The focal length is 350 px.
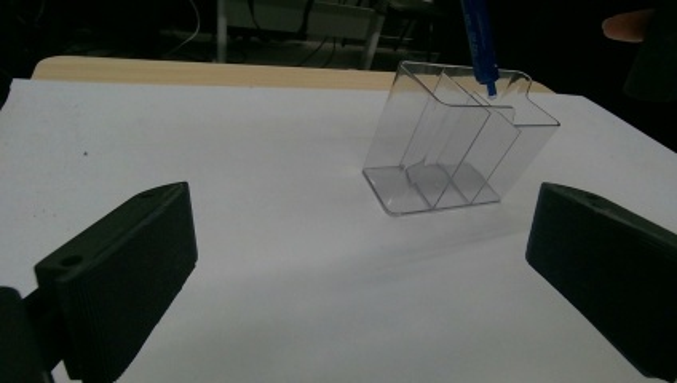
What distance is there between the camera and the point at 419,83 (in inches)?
8.78

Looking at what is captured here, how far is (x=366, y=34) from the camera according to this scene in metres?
1.604

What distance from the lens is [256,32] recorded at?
1.845m

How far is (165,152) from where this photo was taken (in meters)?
0.270

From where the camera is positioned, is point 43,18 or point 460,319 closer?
point 460,319

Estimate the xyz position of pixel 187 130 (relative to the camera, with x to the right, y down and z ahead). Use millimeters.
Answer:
(-129, -53, 296)

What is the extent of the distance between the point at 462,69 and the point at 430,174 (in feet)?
0.294

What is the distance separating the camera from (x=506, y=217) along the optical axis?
307 mm

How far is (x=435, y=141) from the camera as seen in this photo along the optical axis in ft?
0.751

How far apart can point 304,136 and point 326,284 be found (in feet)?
0.521

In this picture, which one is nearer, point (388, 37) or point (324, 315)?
point (324, 315)

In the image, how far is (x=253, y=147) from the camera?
0.980ft

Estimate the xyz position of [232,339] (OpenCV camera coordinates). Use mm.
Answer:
(-55, 77, 179)

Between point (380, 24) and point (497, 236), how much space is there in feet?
4.932

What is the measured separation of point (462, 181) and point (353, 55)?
195.2 centimetres

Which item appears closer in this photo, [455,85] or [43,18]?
[455,85]

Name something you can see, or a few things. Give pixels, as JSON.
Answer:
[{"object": "clear divided holder", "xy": [459, 144]}]

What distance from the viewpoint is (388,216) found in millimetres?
274
